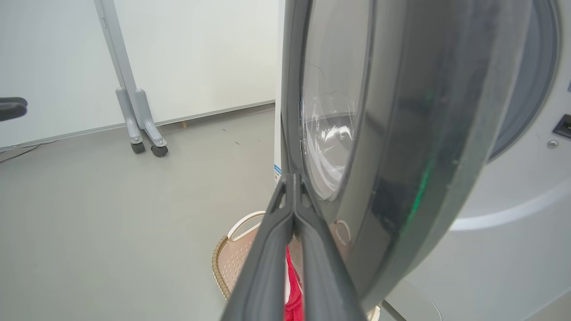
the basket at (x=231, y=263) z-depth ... 0.437 metres
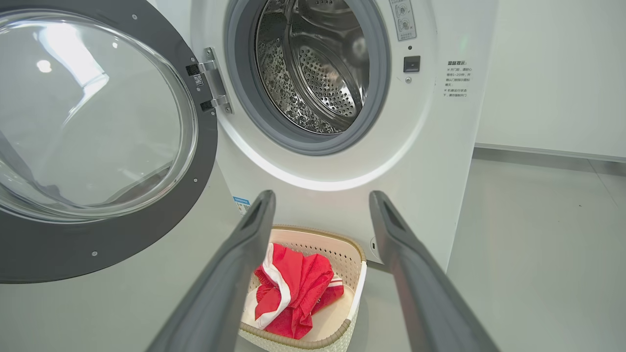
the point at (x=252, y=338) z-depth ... 0.379 metres
